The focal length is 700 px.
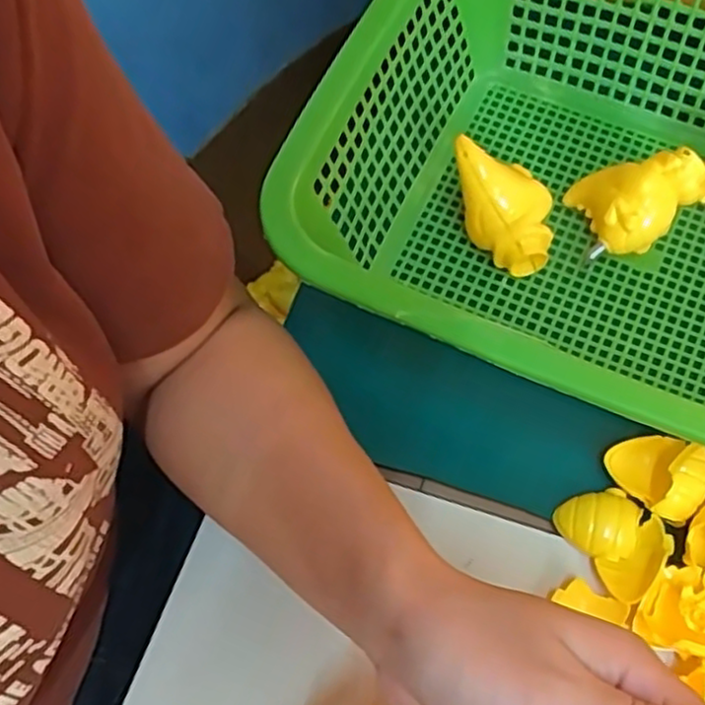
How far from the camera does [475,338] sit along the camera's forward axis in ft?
0.985

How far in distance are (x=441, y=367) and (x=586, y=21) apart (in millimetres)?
229

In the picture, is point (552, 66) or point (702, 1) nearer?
point (702, 1)

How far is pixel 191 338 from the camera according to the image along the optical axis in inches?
13.26

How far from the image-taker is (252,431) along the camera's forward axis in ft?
1.014

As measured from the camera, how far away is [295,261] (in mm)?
330

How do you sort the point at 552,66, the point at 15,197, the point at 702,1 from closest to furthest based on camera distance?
the point at 15,197
the point at 702,1
the point at 552,66

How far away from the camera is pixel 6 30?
0.681 ft

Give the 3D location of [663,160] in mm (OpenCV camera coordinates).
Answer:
(173, -106, 372)

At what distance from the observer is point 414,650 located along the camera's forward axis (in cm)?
20.3

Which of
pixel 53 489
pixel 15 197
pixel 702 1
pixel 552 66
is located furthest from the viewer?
pixel 552 66

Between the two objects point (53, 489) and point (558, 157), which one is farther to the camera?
point (558, 157)

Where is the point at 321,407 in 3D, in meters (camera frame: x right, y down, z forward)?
(-0.011, 0.026, 0.323)

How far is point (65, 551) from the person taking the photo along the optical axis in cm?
29.2

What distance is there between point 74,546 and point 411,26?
1.033ft

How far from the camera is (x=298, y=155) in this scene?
0.339m

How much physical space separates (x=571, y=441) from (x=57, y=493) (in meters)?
0.239

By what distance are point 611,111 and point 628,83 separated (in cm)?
1.9

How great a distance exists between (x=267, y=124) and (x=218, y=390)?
636 millimetres

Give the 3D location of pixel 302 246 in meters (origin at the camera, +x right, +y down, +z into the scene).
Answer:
(-0.019, -0.046, 0.331)

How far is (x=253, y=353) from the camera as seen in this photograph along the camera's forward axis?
1.123 feet

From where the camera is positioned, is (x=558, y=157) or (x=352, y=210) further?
(x=558, y=157)

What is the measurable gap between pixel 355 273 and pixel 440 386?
0.092 metres
